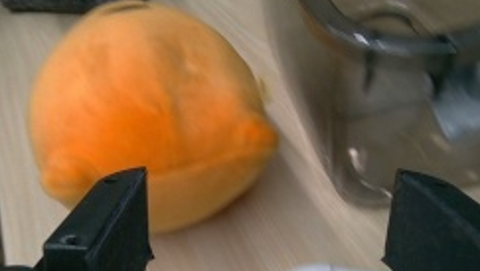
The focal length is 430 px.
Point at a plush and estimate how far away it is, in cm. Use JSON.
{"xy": [147, 99], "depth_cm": 18.9}
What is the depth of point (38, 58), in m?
0.392
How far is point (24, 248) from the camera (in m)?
0.265
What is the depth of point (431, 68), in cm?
14.1
